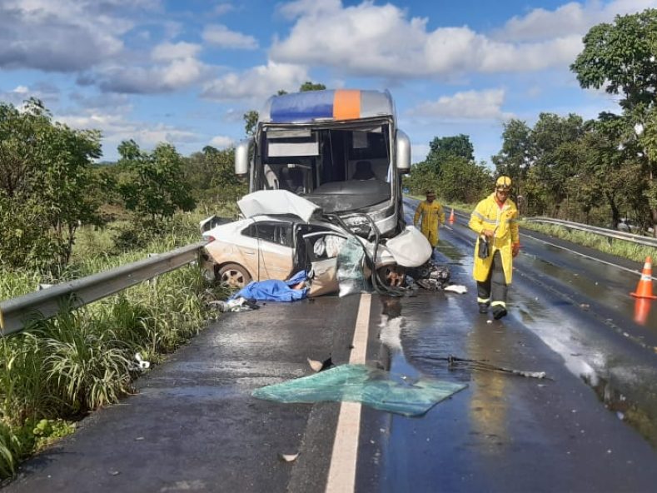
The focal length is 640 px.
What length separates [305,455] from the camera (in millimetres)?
3900

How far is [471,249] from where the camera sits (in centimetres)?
1853

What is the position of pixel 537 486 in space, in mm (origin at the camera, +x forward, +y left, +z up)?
(3506, -1146, -1318)

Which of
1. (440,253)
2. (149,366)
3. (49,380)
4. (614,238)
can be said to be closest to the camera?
(49,380)

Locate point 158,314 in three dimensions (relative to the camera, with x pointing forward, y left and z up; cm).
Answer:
(703, 187, -75)

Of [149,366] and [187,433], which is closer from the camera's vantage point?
[187,433]

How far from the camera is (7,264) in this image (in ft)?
34.1

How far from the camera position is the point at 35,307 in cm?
502

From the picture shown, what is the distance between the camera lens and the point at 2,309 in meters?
4.52

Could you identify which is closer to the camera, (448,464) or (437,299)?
(448,464)

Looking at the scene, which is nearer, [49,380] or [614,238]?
[49,380]

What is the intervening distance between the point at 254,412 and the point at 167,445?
784 millimetres

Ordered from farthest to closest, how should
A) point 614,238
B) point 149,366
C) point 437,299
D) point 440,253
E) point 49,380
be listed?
point 614,238 > point 440,253 > point 437,299 > point 149,366 > point 49,380

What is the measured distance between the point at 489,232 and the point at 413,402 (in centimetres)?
417

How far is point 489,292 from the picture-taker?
8835mm

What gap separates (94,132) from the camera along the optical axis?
48.3 feet

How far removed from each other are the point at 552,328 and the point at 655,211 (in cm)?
2200

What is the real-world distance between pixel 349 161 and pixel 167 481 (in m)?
10.7

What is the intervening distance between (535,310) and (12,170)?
10045 mm

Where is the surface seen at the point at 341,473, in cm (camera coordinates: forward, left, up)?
(364, -8, -130)

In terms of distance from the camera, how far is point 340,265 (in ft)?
33.3

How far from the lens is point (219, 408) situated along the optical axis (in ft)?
15.6

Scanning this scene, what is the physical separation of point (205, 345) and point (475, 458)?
371 centimetres
